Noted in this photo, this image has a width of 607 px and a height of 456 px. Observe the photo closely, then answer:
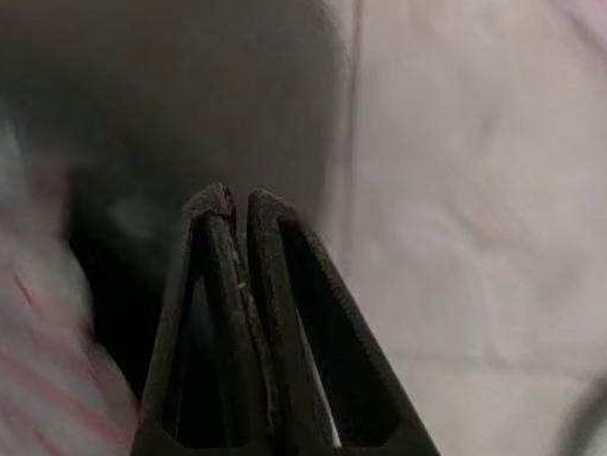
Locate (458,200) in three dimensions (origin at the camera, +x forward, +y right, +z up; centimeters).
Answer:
(46.1, 8.8, 1.6)

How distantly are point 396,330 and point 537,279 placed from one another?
0.294ft

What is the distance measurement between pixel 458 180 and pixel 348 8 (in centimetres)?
11.7

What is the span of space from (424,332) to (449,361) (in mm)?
26

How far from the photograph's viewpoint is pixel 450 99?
17.26 inches

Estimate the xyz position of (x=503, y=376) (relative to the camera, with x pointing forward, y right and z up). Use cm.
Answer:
(50.1, 12.4, -9.5)

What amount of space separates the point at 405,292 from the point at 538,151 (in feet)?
0.373

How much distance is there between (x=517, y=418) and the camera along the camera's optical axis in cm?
51.2

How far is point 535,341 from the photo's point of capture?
48.9 cm

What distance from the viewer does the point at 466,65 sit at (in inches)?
16.97

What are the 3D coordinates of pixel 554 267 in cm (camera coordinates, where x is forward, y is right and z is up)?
(47.0, 14.4, -2.4)

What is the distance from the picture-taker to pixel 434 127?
44.5 centimetres

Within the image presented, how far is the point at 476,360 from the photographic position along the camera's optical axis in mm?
499

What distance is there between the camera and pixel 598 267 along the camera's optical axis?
46.7 centimetres

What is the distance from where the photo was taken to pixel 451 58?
430mm

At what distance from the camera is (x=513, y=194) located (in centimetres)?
45.5

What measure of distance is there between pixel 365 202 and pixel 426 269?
57 mm
